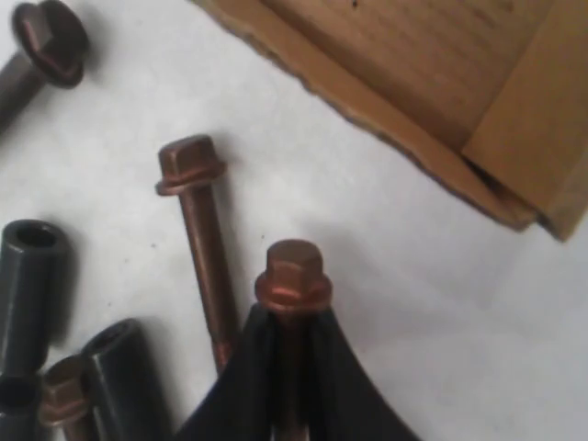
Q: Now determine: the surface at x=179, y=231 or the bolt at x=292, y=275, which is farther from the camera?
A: surface at x=179, y=231
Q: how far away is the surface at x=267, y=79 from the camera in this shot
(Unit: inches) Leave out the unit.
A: 4.9
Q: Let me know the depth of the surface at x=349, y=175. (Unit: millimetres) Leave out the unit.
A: 129
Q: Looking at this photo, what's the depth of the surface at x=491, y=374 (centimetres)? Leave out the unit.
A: 13.8
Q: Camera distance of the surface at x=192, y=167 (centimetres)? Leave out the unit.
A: 12.0
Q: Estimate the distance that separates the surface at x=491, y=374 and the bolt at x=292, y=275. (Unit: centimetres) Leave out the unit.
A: 7.1
